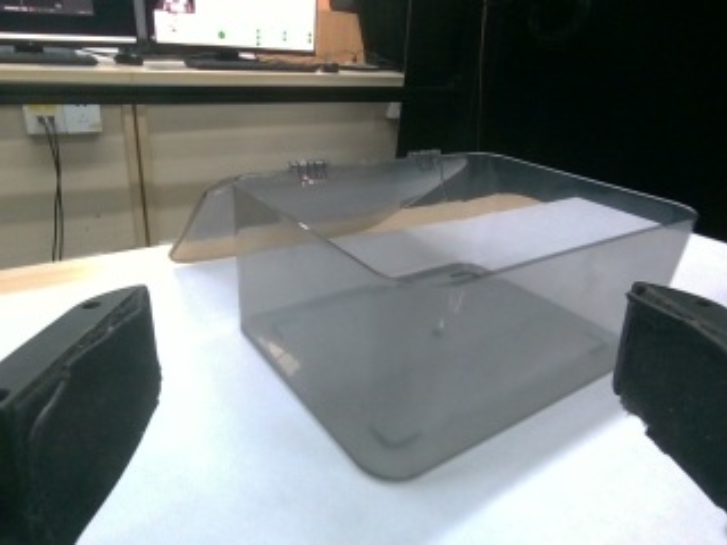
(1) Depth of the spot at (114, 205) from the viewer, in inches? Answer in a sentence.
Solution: The camera is separated from the spot at (114, 205) by 53.7 inches.
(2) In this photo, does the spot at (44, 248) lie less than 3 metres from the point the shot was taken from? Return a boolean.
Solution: true
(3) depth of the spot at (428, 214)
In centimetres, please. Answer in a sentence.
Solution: In camera coordinates, the spot at (428, 214) has a depth of 40.0 centimetres.
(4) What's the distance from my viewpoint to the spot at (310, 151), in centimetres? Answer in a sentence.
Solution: The distance from the camera to the spot at (310, 151) is 167.9 centimetres.
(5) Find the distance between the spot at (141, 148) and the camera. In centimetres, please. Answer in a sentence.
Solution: The range from the camera to the spot at (141, 148) is 135.8 centimetres.
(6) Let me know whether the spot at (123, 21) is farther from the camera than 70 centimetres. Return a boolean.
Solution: true
